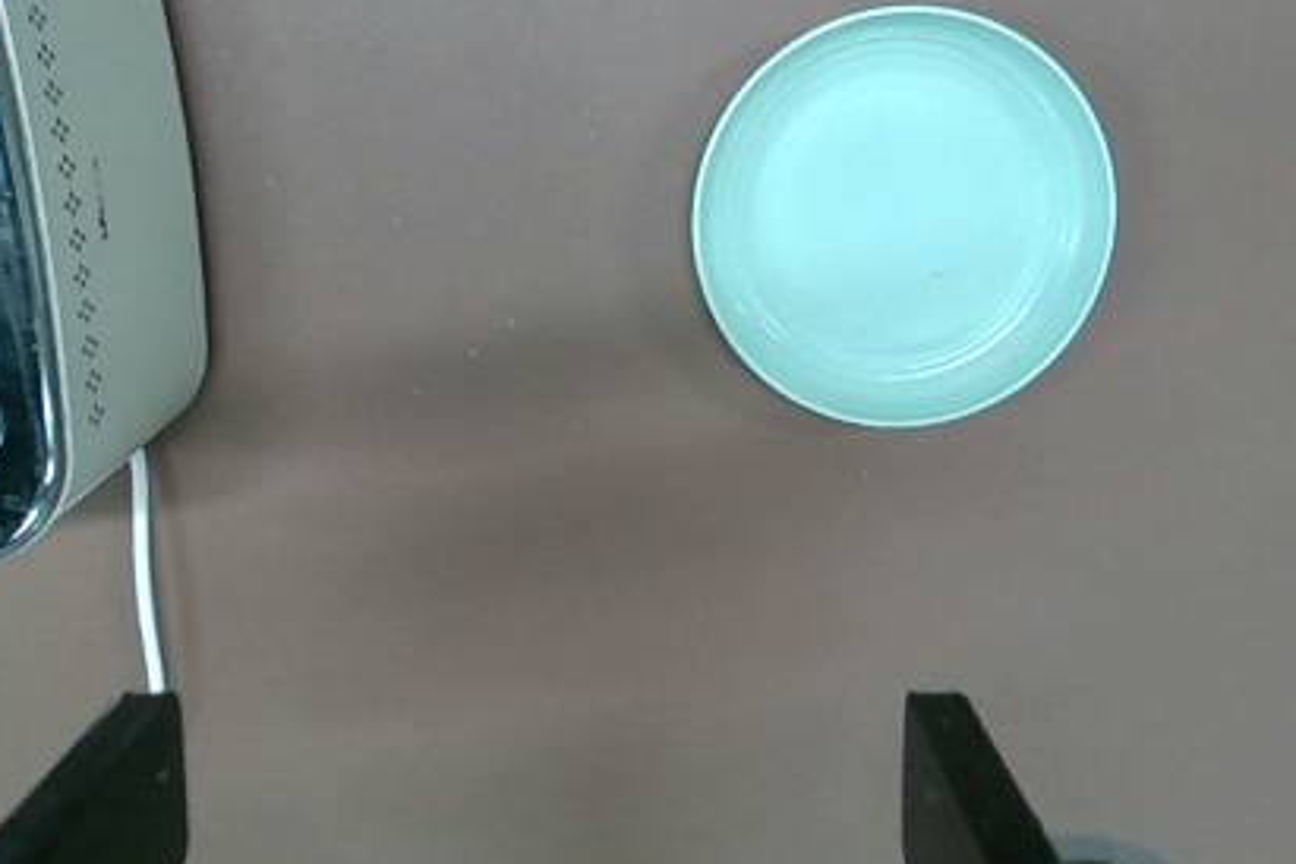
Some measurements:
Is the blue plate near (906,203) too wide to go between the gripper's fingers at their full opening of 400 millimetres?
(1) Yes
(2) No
2
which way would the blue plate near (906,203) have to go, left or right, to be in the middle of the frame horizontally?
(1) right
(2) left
2
